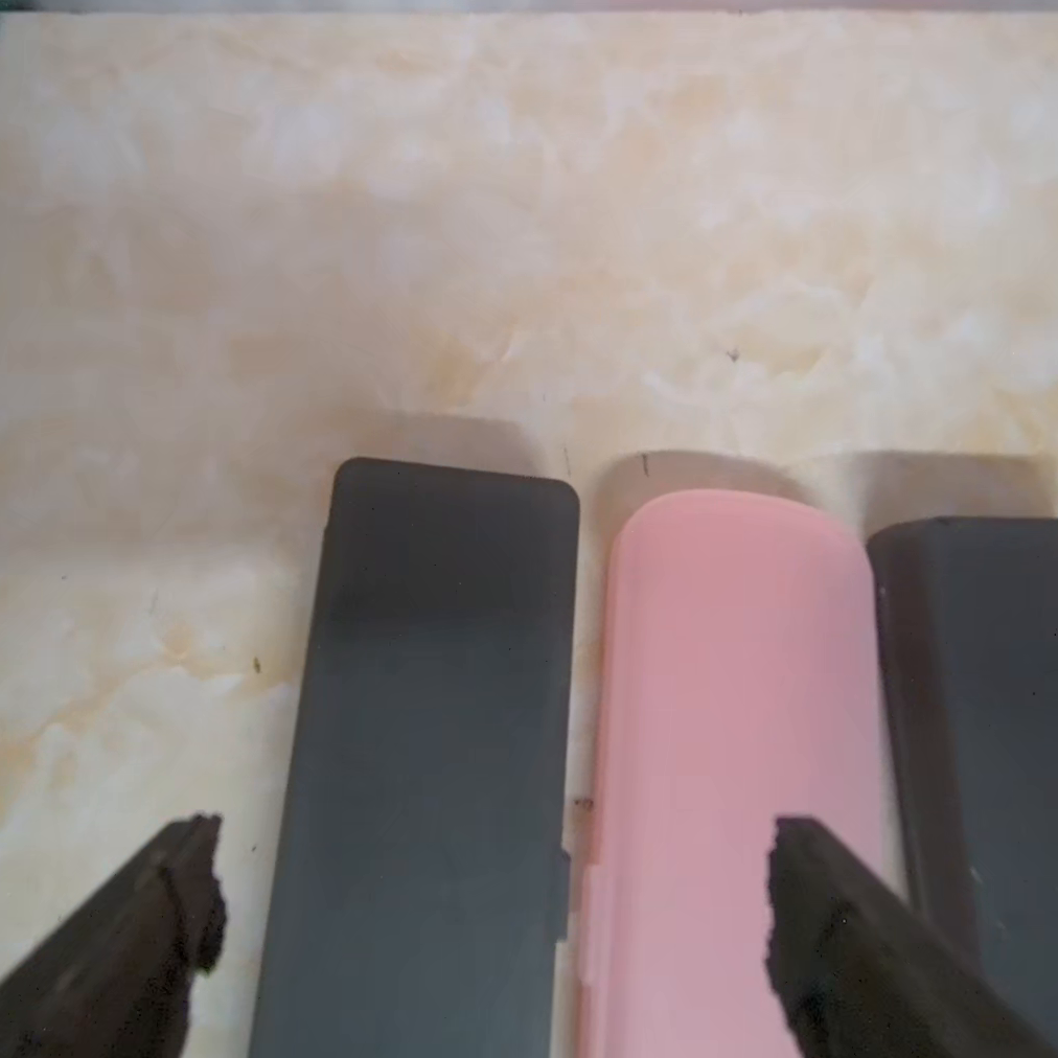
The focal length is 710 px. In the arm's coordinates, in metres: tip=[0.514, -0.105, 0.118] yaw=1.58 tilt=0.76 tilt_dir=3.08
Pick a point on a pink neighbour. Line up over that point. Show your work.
Pink neighbour: at (721, 707)
Going straight down, the gripper lands at: (462, 776)
Gap right in the image ≈ 0.069 m
Gap up in the image ≈ 0.014 m
Image right, in the arm's axes = (cos(yaw), sin(yaw)) = (cos(1.58), sin(1.58)) = (-0.009, 1.000)
Image up, in the arm's axes = (-sin(yaw), cos(yaw)) = (-1.000, -0.009)
Move = gap right · image right + gap up · image up = 0.069 · (-0.009, 1.000) + 0.014 · (-1.000, -0.009) = (-0.015, 0.069) m
Target = tip + move = (0.514, -0.105) + (-0.015, 0.069) = (0.499, -0.036) m
Distance to move = √((-0.015)² + 0.069²) = 0.071 m
Lined up before moving (within 0.02 m)? 0.071 ≥ 0.02, so no
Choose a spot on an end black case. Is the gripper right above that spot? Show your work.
End black case: at (429, 707)
Going straight down, the gripper lands at: (462, 776)
Gap right in the image ≈ -0.009 m
Gap up in the image ≈ 0.015 m
Image right, in the arm's axes = (cos(yaw), sin(yaw)) = (cos(1.58), sin(1.58)) = (-0.009, 1.000)
Image up, in the arm's axes = (-sin(yaw), cos(yaw)) = (-1.000, -0.009)
Move = gap right · image right + gap up · image up = -0.009 · (-0.009, 1.000) + 0.015 · (-1.000, -0.009) = (-0.015, -0.009) m
Target = tip + move = (0.514, -0.105) + (-0.015, -0.009) = (0.499, -0.114) m
Distance to move = √((-0.015)² + (-0.009)²) = 0.017 m
Lined up (within 0.02 m)? 0.017 < 0.02, so yes
